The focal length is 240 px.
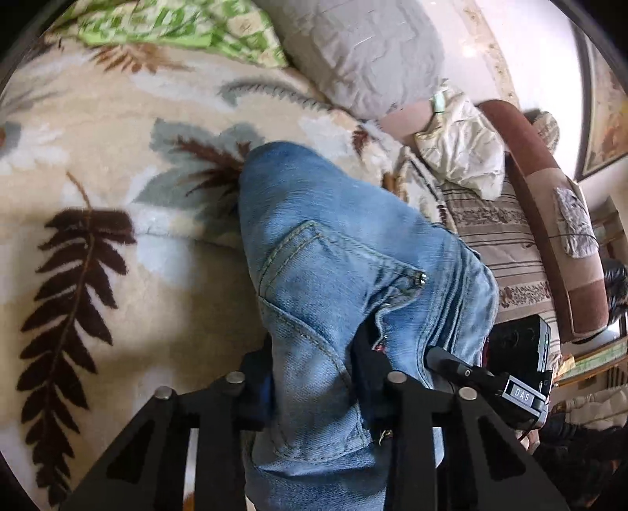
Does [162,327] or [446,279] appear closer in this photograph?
[162,327]

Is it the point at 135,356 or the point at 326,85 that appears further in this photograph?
the point at 326,85

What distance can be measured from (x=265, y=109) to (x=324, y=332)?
26.3 cm

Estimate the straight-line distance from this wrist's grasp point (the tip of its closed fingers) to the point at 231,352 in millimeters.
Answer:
51

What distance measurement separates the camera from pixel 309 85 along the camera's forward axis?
12.96 inches

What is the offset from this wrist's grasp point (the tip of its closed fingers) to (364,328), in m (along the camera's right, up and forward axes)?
(0.025, 0.008, -0.022)

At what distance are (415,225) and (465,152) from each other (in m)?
0.693

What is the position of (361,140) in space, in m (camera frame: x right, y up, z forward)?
(0.087, 0.228, 0.375)

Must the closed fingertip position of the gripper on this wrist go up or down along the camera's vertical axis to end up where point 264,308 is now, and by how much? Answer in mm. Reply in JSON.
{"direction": "up", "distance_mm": 19}

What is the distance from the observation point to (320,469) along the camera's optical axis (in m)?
0.081

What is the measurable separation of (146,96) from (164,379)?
221 millimetres

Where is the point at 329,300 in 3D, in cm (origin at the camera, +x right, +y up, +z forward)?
(0.7, -1.3, 9.9)

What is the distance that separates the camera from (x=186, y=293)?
12.7cm

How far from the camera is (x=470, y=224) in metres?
0.607

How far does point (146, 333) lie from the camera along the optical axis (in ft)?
0.338

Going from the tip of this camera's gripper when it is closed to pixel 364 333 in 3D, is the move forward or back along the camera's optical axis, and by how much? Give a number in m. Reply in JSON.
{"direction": "back", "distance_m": 0.025}

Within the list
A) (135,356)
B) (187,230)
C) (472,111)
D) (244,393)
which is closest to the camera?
(244,393)

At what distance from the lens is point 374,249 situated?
12.5 centimetres

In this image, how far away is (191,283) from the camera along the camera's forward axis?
0.131 metres

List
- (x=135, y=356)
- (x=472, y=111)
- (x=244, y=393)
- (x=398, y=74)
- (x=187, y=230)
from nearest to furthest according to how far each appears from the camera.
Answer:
(x=244, y=393)
(x=135, y=356)
(x=187, y=230)
(x=398, y=74)
(x=472, y=111)

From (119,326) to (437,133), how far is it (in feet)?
2.549

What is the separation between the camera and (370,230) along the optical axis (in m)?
0.128

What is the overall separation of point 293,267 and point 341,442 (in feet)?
0.251

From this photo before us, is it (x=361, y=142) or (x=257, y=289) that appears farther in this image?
(x=361, y=142)

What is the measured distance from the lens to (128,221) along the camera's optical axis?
110 mm

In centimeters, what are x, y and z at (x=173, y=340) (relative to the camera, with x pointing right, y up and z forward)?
(-7.6, -3.9, 11.3)

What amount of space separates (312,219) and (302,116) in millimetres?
253
